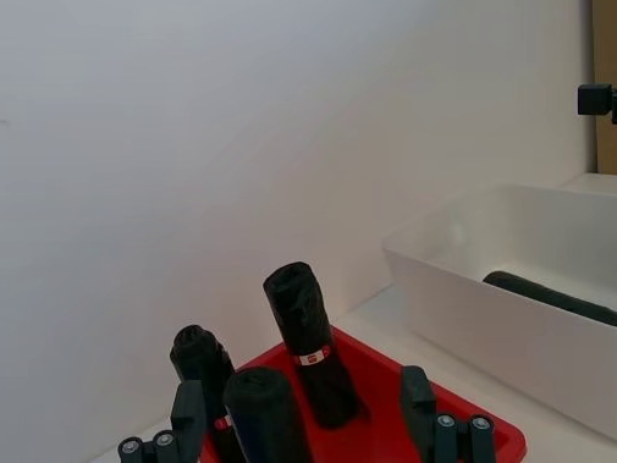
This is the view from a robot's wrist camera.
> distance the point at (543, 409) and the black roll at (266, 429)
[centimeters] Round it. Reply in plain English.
A straight line from the point at (543, 409) to the black roll at (266, 429) would be 27 centimeters long.
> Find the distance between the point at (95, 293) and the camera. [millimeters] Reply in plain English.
From where the picture was taken, the point at (95, 293) is about 469 millimeters away.
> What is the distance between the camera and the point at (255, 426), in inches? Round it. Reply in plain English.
The range from the camera to the point at (255, 426) is 11 inches.
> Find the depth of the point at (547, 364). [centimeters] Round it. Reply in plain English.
The distance from the camera to the point at (547, 364) is 39 centimeters.
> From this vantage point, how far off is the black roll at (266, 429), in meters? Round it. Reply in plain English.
The camera sees the black roll at (266, 429) at a depth of 0.27 meters.
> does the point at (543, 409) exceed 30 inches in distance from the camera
no
